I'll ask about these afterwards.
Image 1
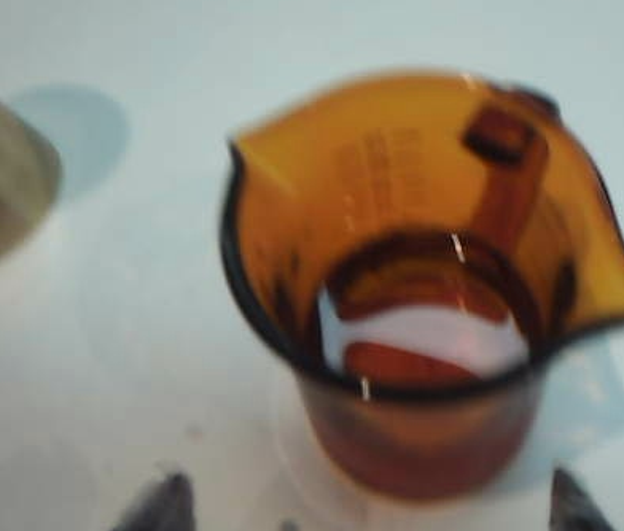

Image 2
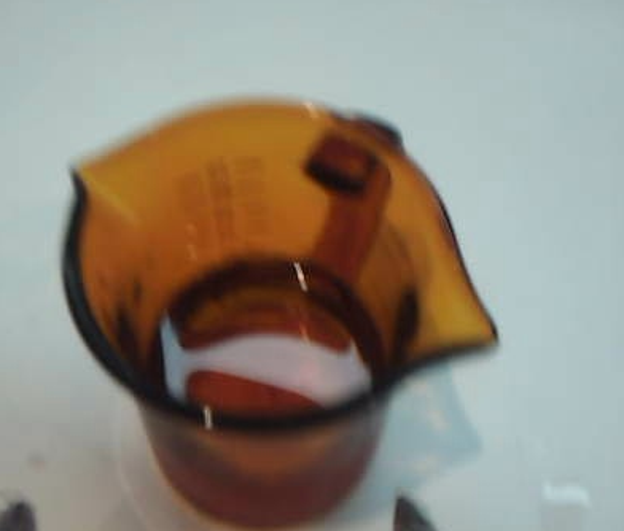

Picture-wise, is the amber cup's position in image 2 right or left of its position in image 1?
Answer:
left
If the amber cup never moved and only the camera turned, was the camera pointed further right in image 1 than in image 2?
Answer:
no
